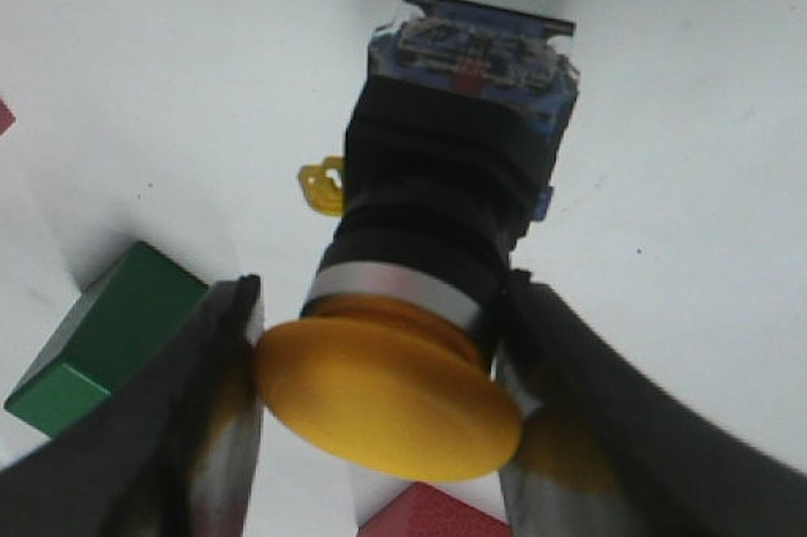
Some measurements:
Operator: From the camera's point of view, is the green cube or the yellow cap at 371,378 farther away?
Robot: green cube
Operator: How much is the distance from the green cube at 133,310 to the yellow cap at 371,378 (cm)? Digits only.
Robot: 16.5
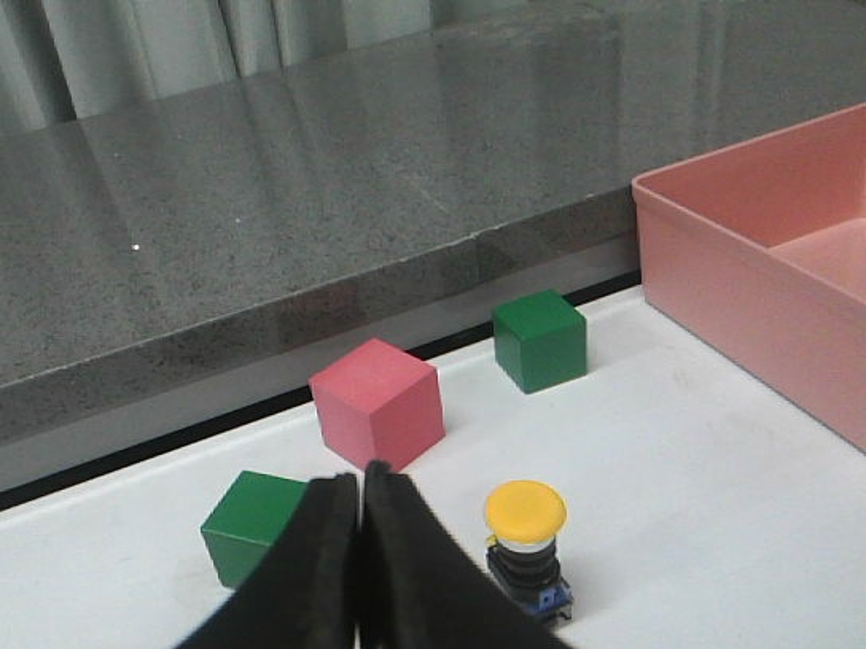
Operator: From the camera's point of view, is the pink cube at 376,396 or the pink plastic box at 755,223 farther away?
Robot: pink plastic box
Operator: How much is the distance from the pink cube at 376,396 to the green cube at 538,330 (cm)? Digits only.
Robot: 12.9
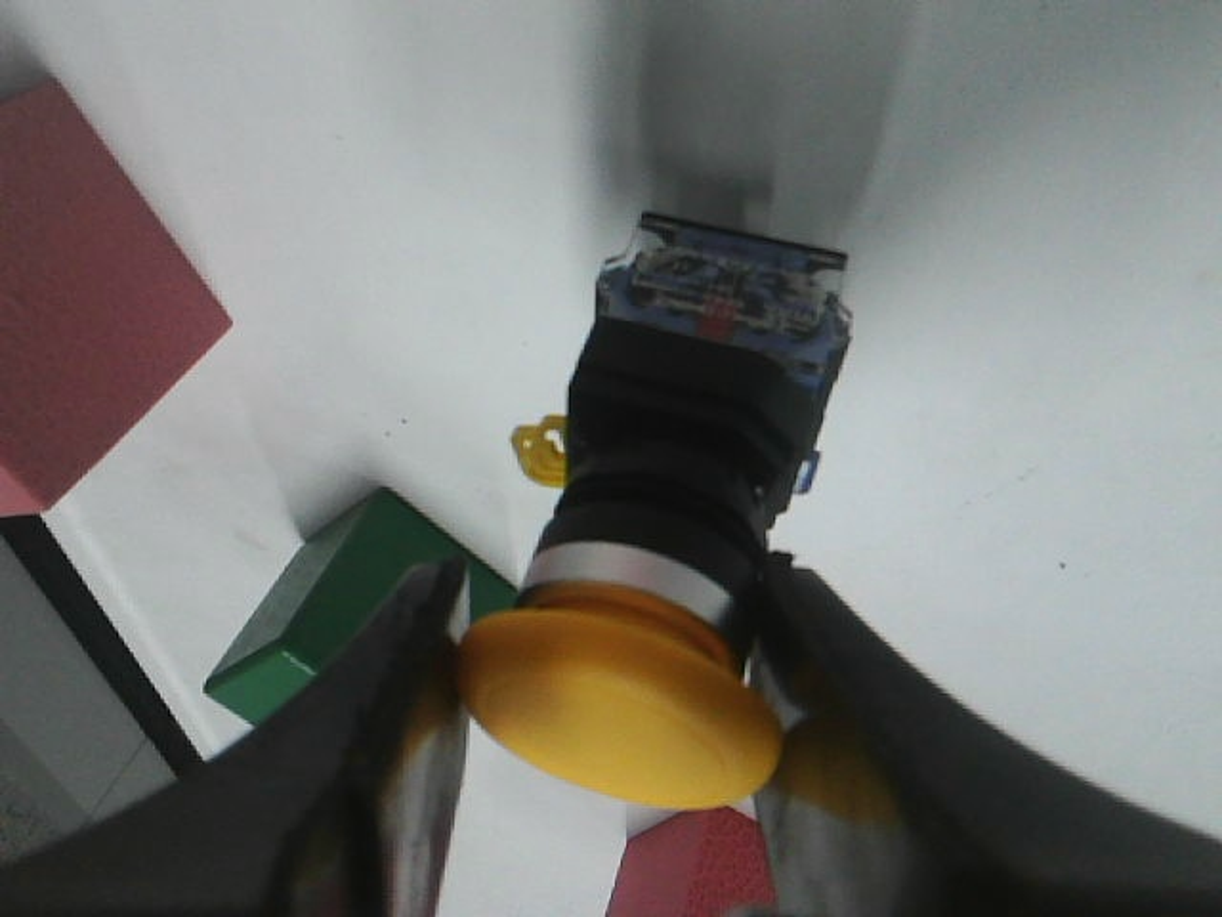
Operator: From the camera's point of view, is the pink cube at 107,314 or the yellow cap at 617,696 farther away?
Robot: pink cube
Operator: How much is the distance from the yellow cap at 617,696 to the pink cube at 107,314 (cm)? Digits only.
Robot: 14.4
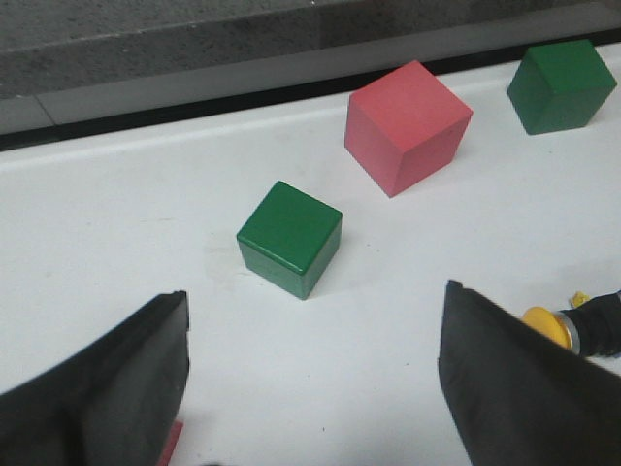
Operator: From the camera's point of view, is the yellow cap at 538,317 or the pink cube at 408,121 farther away?
Robot: pink cube
Operator: How much is the distance from the pink cube at 408,121 to the yellow cap at 538,317 (cm)? Digits only.
Robot: 14.4
